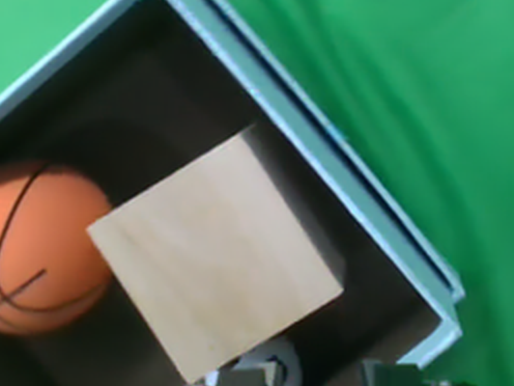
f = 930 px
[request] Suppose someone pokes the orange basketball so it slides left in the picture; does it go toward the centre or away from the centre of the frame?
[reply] away from the centre
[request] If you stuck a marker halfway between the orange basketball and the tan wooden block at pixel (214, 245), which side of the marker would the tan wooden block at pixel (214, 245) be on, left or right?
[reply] right
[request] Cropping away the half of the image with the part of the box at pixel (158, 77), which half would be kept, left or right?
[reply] right
